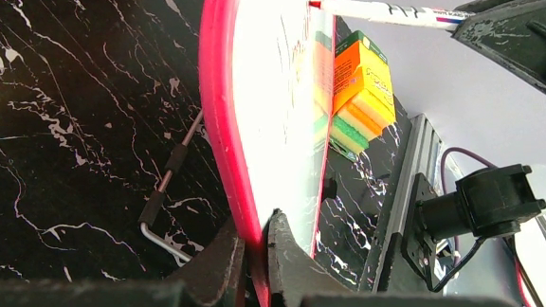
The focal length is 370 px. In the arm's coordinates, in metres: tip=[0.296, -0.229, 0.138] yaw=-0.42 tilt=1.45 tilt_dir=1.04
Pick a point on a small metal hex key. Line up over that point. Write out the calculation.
Small metal hex key: at (151, 207)
Going straight down, the gripper lands at: (254, 222)
Offset right in the image ~ 0.010 m (measured in the arm's xy plane; from this camera angle, the point appears left of the landing spot)
Offset up in the image ~ 0.057 m
Image right, in the arm's axes = (cos(yaw), sin(yaw)) = (cos(-0.42), sin(-0.42)) = (0.913, -0.408)
Image up, in the arm's axes = (-sin(yaw), cos(yaw)) = (0.408, 0.913)
Move = offset right * image right + offset up * image up = 0.010 * (0.913, -0.408) + 0.057 * (0.408, 0.913) = (0.032, 0.048) m
New position = tip + move = (0.296, -0.229) + (0.032, 0.048) = (0.328, -0.181) m
Distance to move = sqrt(0.032**2 + 0.048**2) = 0.058 m
Already lined up (within 0.02 m)? 0.058 >= 0.02, so no
